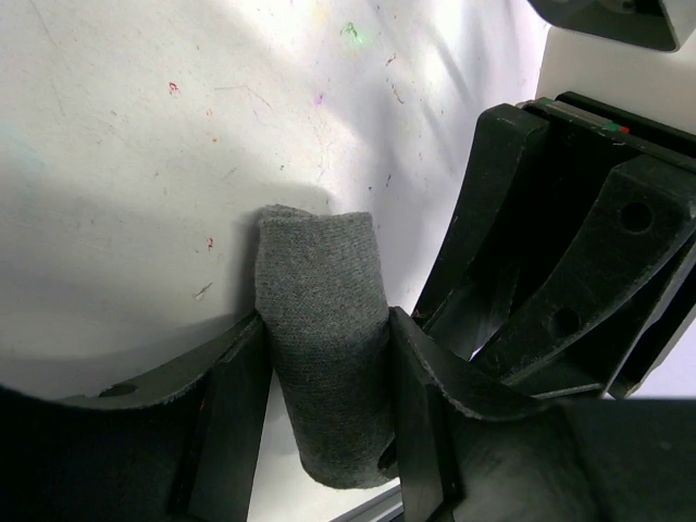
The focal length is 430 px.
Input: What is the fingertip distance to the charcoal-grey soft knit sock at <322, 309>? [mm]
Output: That's about 28 mm.
